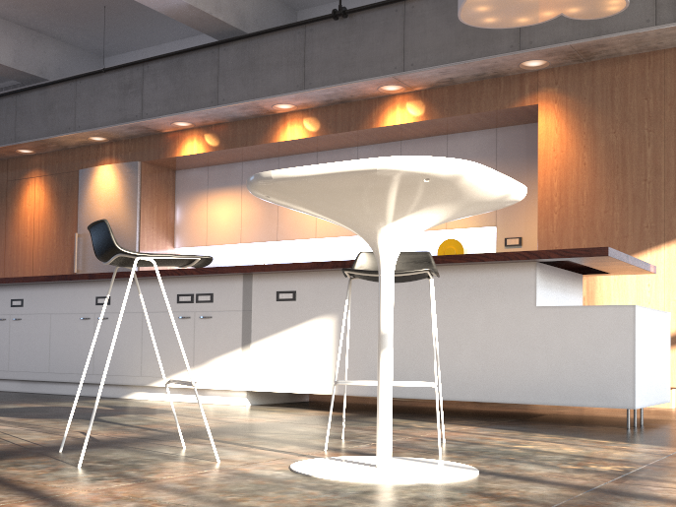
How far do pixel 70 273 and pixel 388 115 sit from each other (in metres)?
4.36

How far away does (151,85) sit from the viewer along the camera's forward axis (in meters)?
8.97

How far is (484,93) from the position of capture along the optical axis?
755 centimetres

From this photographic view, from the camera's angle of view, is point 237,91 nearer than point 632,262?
No

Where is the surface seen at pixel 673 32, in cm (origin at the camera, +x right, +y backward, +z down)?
(241, -647, -158)

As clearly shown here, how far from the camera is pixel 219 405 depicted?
19.7ft

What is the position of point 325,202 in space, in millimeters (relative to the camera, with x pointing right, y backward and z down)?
(-41, -2772, -160)

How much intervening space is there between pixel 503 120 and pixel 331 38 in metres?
1.68

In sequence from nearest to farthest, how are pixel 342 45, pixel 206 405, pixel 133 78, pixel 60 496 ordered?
1. pixel 60 496
2. pixel 206 405
3. pixel 342 45
4. pixel 133 78

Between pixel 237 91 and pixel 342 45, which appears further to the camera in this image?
pixel 237 91

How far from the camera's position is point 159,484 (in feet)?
7.99

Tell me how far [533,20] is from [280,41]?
279 centimetres

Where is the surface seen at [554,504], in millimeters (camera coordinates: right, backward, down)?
(563, -2242, 652)

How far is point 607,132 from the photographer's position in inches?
274

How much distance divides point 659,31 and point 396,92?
7.64 ft

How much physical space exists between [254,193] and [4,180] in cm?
889

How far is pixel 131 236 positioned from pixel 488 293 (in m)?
5.46

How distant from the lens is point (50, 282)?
6.98 meters

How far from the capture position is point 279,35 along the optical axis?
8.15 metres

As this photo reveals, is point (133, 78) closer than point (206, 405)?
No

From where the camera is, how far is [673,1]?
249 inches

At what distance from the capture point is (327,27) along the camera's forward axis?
7883mm

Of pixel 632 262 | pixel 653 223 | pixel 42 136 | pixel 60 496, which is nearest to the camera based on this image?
pixel 60 496
